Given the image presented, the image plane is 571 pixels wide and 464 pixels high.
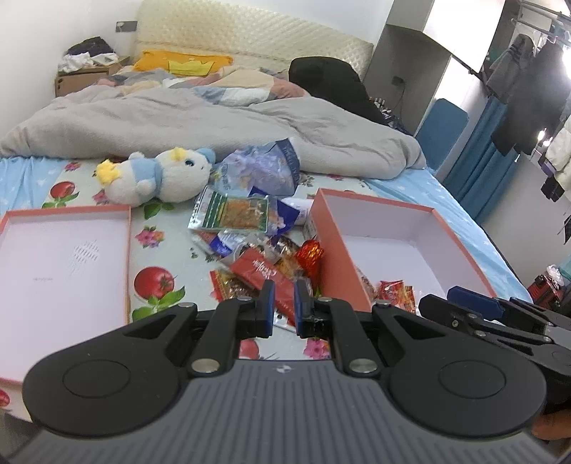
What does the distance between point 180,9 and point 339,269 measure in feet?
6.43

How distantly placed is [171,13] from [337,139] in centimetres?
156.1

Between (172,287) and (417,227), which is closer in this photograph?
(172,287)

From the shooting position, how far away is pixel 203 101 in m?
0.88

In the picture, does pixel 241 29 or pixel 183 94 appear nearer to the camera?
pixel 183 94

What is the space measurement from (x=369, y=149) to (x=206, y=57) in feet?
4.32

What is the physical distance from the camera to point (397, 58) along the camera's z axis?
184.1 centimetres

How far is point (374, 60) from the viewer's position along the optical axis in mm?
1856

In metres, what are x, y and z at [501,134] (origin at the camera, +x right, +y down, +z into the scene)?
(1.353, -0.558, 1.188)

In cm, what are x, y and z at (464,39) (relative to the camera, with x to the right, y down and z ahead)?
(138.9, -142.6, 132.5)

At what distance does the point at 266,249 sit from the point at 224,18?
1.80 metres

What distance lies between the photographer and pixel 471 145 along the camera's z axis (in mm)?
2074

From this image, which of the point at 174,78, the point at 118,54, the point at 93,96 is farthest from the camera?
the point at 118,54

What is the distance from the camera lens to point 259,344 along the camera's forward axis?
14.41 inches

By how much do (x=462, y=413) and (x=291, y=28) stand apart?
2134mm

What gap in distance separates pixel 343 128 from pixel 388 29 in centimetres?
152.5

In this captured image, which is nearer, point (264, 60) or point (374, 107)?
point (374, 107)

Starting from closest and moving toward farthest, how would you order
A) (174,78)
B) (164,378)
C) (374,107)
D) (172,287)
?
(164,378) < (172,287) < (174,78) < (374,107)

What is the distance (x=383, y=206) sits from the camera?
0.58 metres

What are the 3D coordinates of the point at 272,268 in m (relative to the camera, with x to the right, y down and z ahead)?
(-0.020, 0.074, 0.442)

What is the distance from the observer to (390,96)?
207.9cm

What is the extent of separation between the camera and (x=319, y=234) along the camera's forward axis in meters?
0.50

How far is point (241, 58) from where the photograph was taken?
1.65 m
